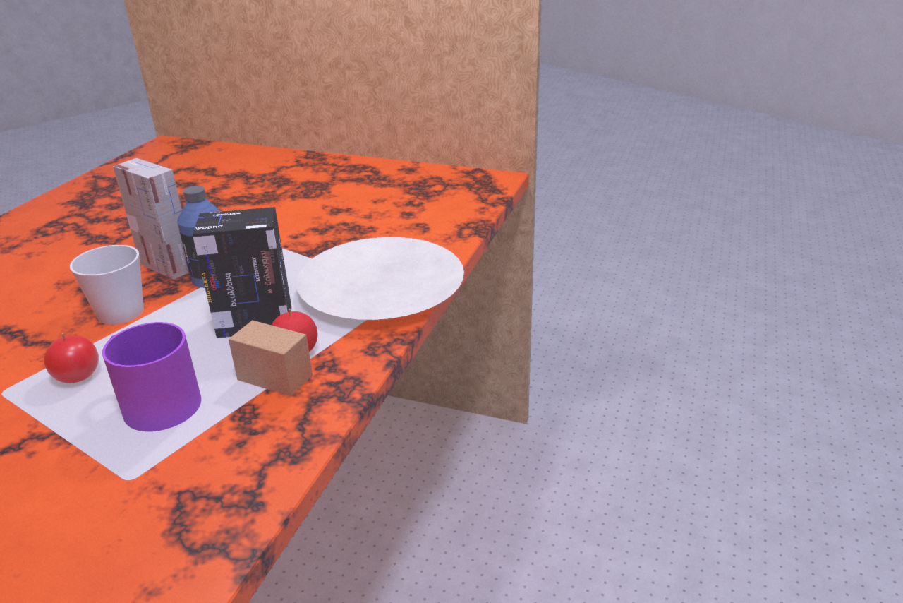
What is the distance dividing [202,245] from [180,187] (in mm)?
602

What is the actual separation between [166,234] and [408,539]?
793 mm

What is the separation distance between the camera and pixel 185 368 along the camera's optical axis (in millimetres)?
858

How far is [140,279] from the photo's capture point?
1.063 m

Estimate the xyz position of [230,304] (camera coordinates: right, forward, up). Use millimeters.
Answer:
(-294, 997, -4)

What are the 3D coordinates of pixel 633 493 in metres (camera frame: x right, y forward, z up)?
(0.395, 1.627, -0.415)

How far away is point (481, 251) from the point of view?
49.48 inches

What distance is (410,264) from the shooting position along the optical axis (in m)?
1.175

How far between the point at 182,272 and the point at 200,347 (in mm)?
218

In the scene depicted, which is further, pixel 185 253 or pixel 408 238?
pixel 408 238

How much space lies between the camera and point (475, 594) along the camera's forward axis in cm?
142.0

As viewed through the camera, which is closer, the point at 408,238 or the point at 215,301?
the point at 215,301

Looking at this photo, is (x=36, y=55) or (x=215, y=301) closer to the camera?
(x=215, y=301)

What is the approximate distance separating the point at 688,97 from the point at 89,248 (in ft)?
11.622

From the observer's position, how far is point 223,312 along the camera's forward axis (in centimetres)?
100.2

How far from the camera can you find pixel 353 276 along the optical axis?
1149 millimetres

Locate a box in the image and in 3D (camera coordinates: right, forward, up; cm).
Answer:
(153, 215), at (-44.3, 111.6, 12.7)

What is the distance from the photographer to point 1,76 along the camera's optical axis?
3818mm
